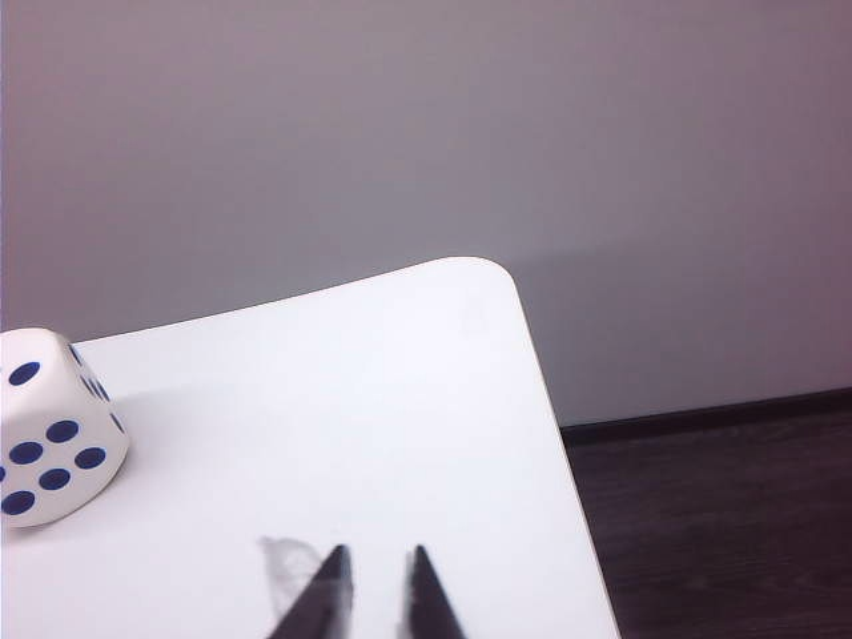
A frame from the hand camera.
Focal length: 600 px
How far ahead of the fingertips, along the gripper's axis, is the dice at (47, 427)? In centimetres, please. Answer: 17.7 centimetres
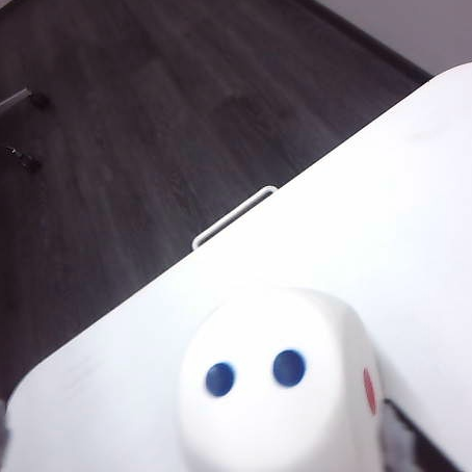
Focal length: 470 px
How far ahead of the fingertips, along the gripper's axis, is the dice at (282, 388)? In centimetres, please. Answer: 6.9 centimetres
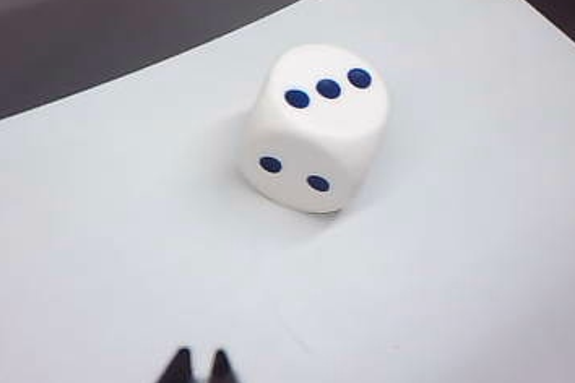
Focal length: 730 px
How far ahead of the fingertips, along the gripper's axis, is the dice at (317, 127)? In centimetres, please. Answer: 30.7 centimetres
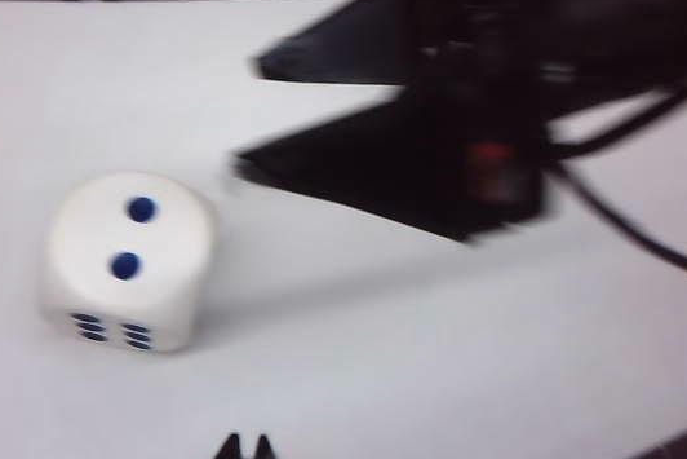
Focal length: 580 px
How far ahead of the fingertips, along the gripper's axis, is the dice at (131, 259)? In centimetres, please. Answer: 18.4 centimetres
